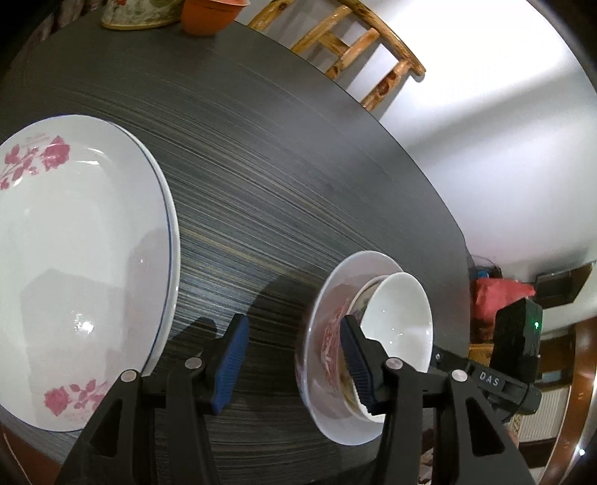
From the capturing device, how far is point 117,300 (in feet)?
0.333

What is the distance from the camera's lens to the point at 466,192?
666 mm

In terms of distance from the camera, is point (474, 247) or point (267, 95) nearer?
point (267, 95)

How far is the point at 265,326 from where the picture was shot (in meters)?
0.164

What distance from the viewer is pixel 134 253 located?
0.111 meters

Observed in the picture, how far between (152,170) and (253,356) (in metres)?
0.139

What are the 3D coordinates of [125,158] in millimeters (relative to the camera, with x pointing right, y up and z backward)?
(-98, 57, -97)

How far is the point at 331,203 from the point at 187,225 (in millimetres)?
151

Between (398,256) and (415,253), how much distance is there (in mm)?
68

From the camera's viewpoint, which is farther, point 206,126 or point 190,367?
point 206,126

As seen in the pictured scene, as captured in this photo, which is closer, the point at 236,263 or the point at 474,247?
the point at 236,263

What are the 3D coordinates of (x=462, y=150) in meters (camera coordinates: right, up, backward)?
(0.546, 0.344, -0.531)

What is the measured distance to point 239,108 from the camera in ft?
0.620

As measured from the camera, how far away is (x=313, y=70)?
0.993ft

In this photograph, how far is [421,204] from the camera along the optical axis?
0.426 m

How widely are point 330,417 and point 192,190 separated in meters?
0.179

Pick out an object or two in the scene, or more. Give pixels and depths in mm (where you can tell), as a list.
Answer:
- stacked bowls (395, 320): 177 mm
- floral plates (75, 261)
- dark table (298, 157): 222 mm
- orange cup (209, 14)
- wooden chair (358, 49)

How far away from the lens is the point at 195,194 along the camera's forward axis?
0.150 m
